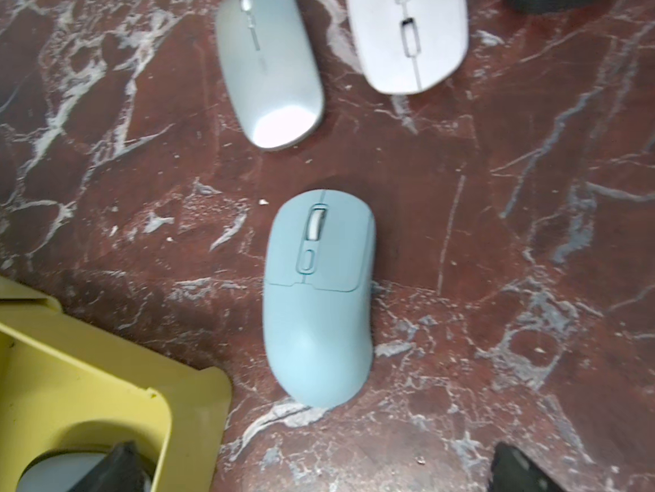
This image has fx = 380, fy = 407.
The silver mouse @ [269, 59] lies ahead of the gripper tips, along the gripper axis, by 18.4 centimeters.
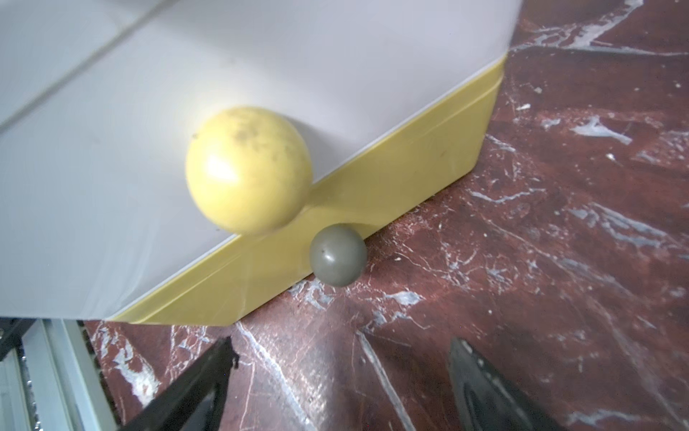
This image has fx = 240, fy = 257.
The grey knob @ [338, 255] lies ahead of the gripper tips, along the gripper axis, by 2.8 centimeters.
